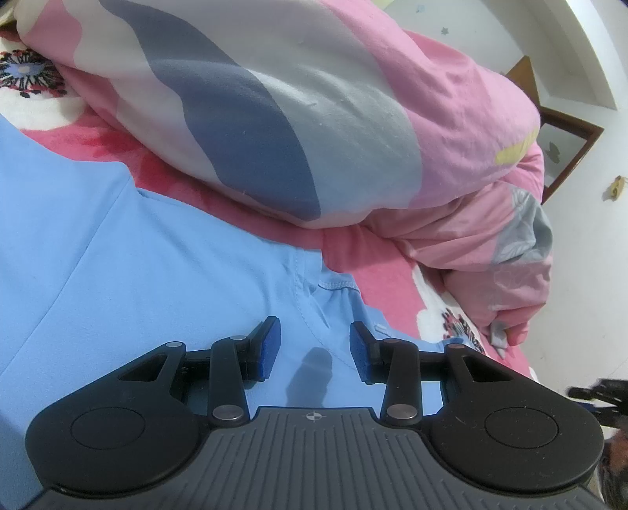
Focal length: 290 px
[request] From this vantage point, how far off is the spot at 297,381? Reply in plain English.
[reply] The spot at 297,381 has a depth from the camera of 13.8 centimetres.
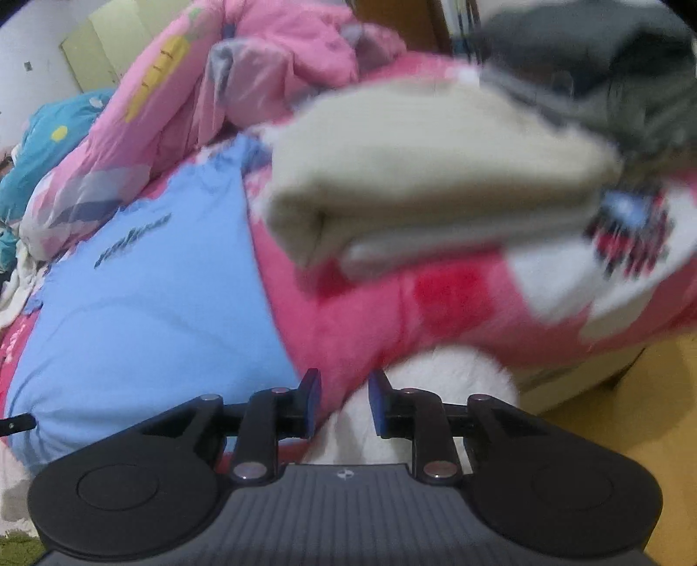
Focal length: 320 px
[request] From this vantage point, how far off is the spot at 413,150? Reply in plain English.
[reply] The spot at 413,150 has a depth from the camera of 17.3 centimetres.
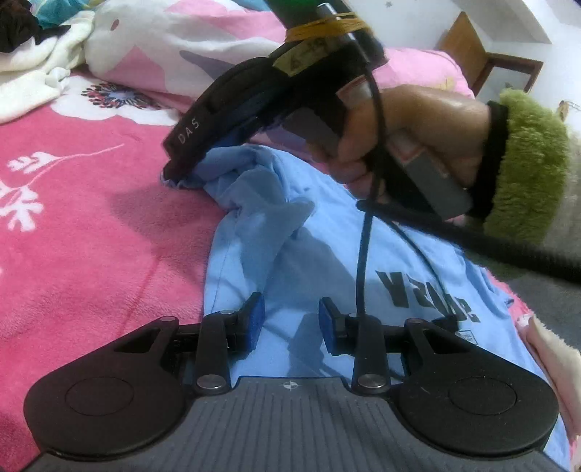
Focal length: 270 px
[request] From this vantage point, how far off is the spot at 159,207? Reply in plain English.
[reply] The spot at 159,207 has a depth from the camera of 16.9 centimetres.
